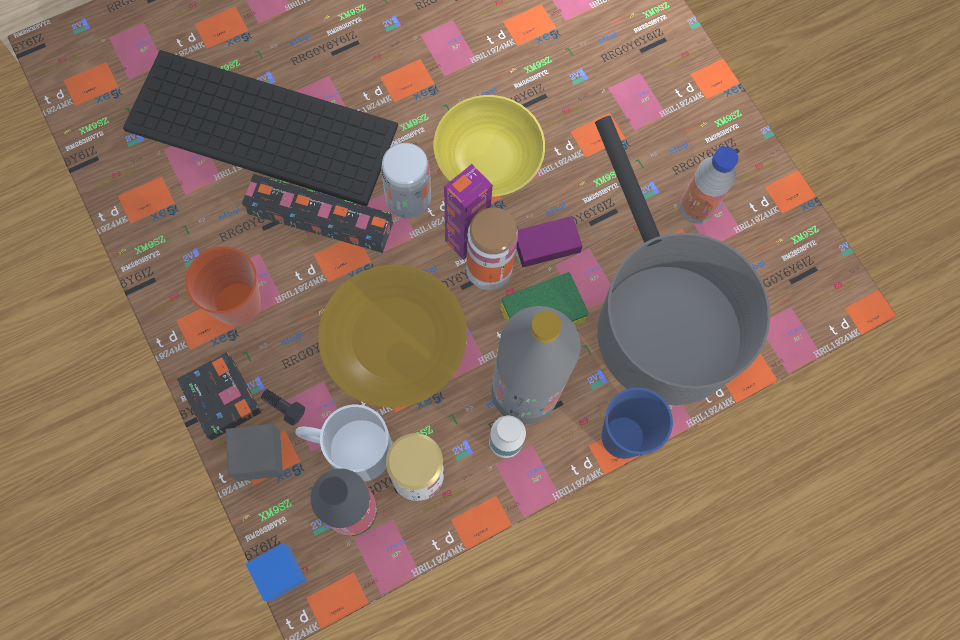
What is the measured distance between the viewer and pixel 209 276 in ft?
4.208

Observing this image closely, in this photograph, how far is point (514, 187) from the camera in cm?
136.0

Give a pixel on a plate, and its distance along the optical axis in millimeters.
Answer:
[392,336], 1317 millimeters

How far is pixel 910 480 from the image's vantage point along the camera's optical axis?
2239 millimetres

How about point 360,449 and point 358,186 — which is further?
point 358,186

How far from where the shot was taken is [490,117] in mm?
1403

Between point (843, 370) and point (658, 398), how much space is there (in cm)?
128.0

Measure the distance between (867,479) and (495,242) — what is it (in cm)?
141.2

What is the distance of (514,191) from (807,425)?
1.228 m

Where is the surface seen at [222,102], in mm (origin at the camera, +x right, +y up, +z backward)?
(-360, 304, -1393)

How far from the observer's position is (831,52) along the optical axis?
2.546m

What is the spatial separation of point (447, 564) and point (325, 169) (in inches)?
42.87

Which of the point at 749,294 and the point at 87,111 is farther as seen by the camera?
the point at 87,111

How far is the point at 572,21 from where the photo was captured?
1.465m

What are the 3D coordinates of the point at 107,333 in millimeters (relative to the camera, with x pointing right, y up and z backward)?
(-853, -31, -2284)

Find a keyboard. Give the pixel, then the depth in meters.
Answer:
(261,127), 1.384 meters

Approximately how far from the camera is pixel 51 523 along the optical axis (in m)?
2.161

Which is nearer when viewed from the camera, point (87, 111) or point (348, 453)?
point (348, 453)

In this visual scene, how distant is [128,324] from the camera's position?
2.292m
